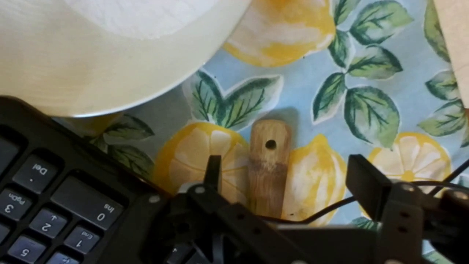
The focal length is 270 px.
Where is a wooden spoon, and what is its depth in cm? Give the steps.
Position in the image: (269, 165)
Edges: (248, 165), (287, 170)
Apparent size = √((287 - 248)² + (170 - 165)²) = 39 px
Real size ≈ 2.6 cm
Distance from the camera = focal length · real size / apparent size = 270 · 2.6 / 39 = 18.0 cm
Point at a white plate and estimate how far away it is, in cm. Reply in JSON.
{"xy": [146, 73], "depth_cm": 14.2}
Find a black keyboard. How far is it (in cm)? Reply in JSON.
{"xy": [66, 209], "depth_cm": 13.8}
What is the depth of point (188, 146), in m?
0.18
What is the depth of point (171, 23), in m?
0.14
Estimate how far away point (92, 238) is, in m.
0.14
